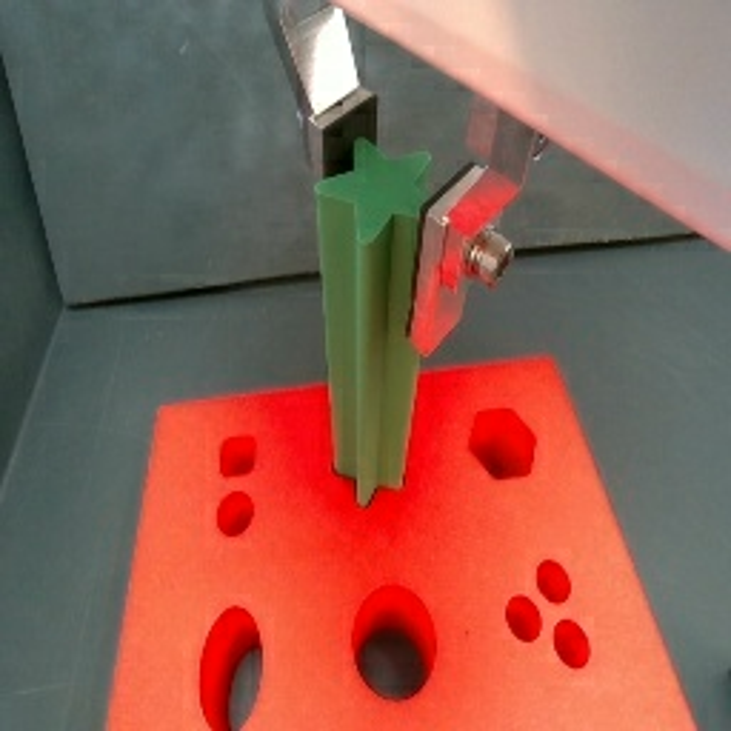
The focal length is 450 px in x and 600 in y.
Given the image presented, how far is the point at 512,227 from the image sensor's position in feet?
1.231

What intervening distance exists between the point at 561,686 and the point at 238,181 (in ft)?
1.074

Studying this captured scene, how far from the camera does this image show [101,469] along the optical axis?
290 millimetres

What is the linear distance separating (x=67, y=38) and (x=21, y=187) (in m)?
0.092

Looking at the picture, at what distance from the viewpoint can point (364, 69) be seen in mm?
352

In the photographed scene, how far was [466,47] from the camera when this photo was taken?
82mm

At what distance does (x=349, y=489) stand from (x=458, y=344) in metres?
0.149

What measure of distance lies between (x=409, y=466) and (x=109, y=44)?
0.328 metres

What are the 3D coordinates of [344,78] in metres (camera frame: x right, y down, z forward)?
(-0.004, -0.064, 0.132)

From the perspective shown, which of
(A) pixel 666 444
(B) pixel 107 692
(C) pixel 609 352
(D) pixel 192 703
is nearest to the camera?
(D) pixel 192 703

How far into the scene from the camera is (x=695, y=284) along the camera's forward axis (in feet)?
1.178

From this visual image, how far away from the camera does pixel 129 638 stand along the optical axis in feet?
0.626

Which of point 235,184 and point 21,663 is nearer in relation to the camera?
point 21,663

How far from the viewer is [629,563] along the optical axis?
7.89 inches

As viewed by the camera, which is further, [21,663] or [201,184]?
[201,184]

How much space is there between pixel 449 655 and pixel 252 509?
0.106 meters

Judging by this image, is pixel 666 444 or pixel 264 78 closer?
pixel 666 444

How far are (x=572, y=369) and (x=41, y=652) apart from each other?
352 mm

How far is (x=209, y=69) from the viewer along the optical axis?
34.5 centimetres

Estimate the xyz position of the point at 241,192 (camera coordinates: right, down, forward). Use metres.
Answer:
(-0.093, -0.106, 0.359)

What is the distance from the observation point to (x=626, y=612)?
0.624ft

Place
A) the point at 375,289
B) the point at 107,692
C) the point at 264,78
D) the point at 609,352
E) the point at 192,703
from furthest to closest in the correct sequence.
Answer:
the point at 264,78 → the point at 609,352 → the point at 107,692 → the point at 192,703 → the point at 375,289

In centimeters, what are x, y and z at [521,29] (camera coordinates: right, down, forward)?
(2.8, -4.4, 7.7)
